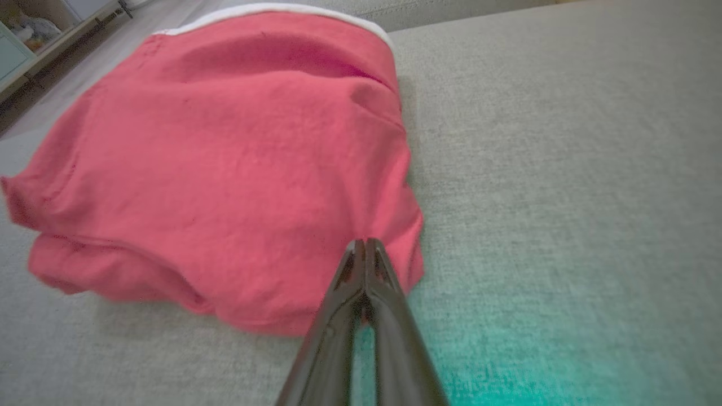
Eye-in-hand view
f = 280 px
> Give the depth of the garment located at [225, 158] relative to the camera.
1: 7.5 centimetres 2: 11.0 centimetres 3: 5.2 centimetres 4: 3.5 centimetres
2
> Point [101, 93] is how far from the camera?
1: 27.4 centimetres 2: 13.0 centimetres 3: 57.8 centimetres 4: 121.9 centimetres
2
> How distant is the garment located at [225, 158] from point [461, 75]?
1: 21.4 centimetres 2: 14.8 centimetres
2
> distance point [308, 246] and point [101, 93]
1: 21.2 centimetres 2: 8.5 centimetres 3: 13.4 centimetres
3
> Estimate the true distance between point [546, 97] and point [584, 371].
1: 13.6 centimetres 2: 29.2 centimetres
1
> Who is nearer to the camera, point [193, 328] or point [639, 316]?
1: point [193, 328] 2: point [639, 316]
2
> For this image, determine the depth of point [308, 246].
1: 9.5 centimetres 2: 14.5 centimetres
1
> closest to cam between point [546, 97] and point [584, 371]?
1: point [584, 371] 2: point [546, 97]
1
